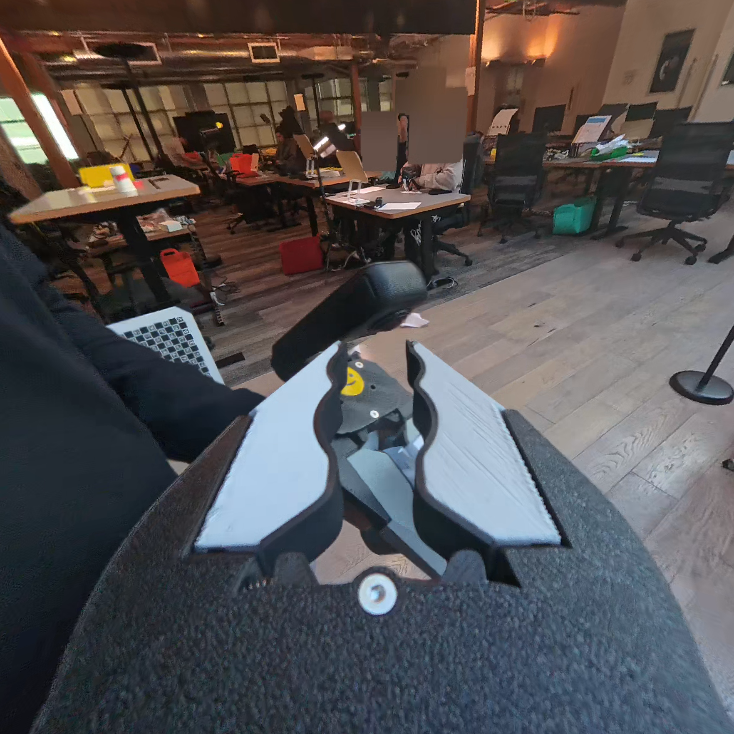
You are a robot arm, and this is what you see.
[request] So how far away from us is the spot at pixel [400, 312] in this picture?
[reply] 6.9 inches, roughly.
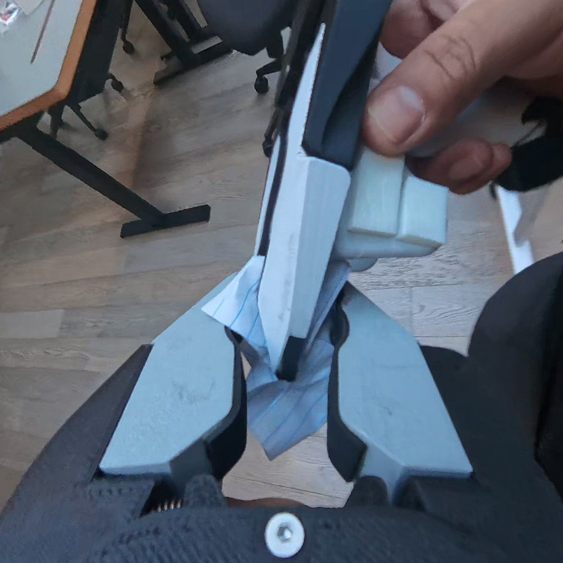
[request] So how far away from us is the spot at pixel [479, 292] in this picture?
[reply] 38.0 inches, roughly.
